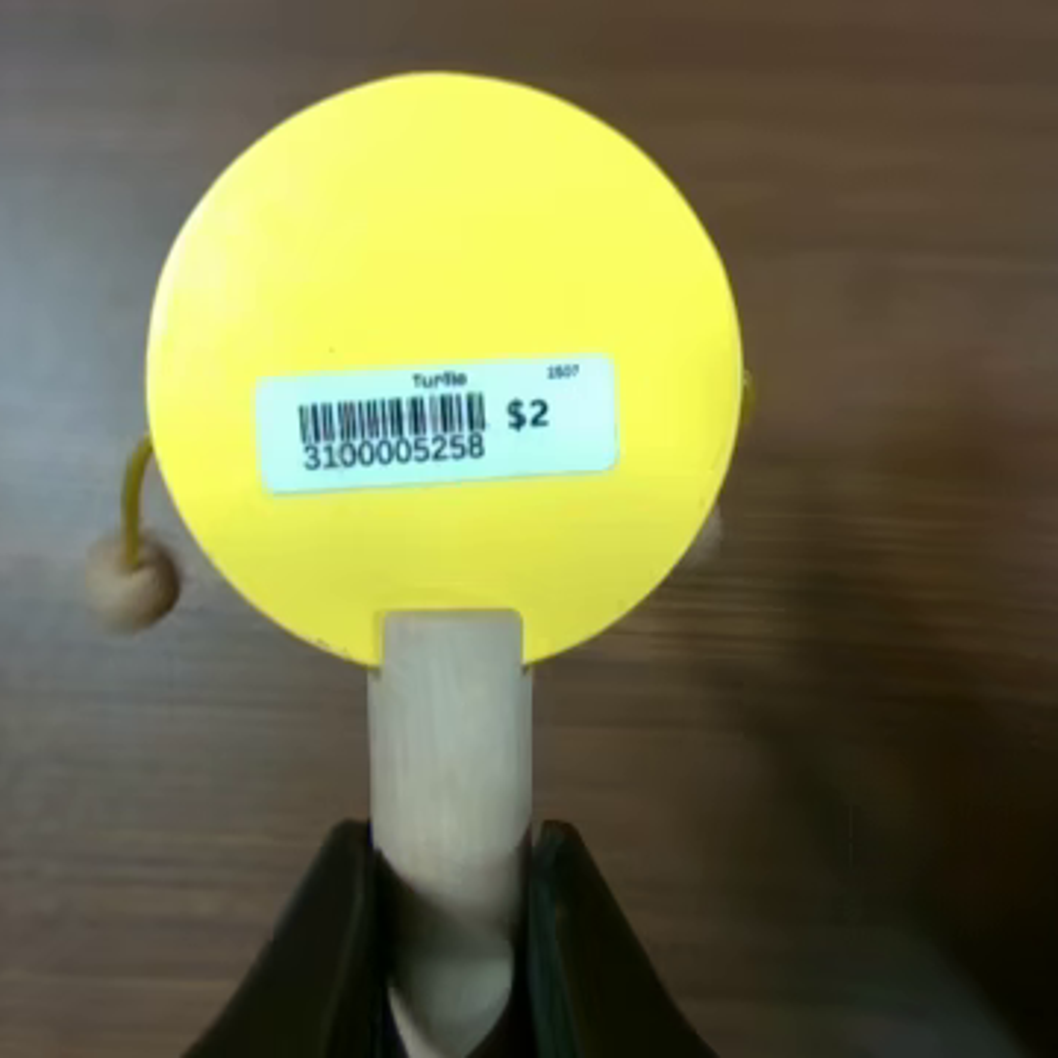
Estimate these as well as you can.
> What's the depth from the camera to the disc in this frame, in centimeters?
8.5cm
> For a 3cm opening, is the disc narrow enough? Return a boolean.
false
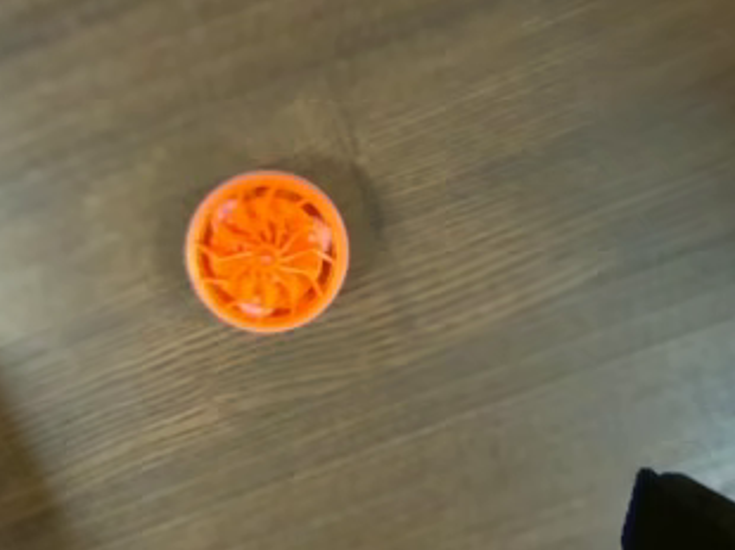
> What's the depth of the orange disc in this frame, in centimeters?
24.8cm
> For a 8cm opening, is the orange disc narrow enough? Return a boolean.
true
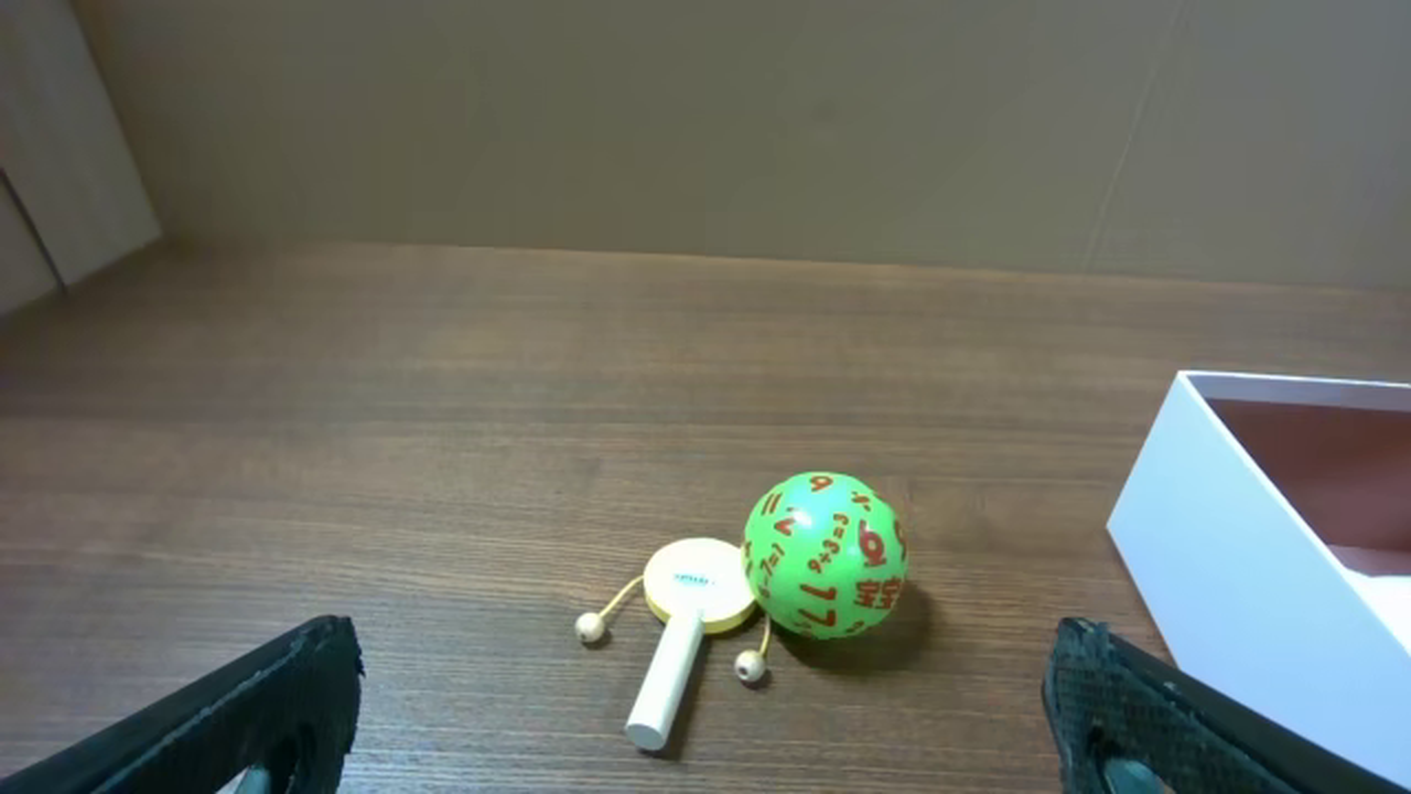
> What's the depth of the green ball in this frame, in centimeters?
26.2cm
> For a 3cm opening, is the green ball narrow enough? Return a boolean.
false
